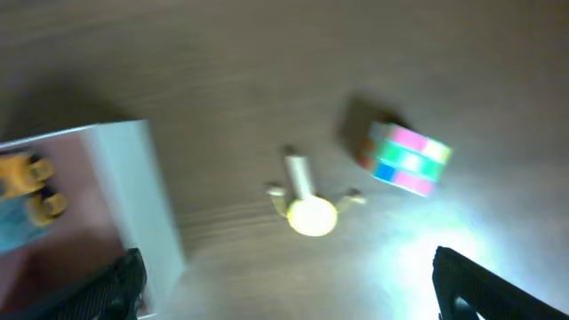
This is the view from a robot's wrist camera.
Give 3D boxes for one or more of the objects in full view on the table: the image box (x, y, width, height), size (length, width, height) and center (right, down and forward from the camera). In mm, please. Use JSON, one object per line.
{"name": "colorful puzzle cube", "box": [360, 123, 92, 73], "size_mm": [68, 56, 55], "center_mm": [127, -3, 316]}

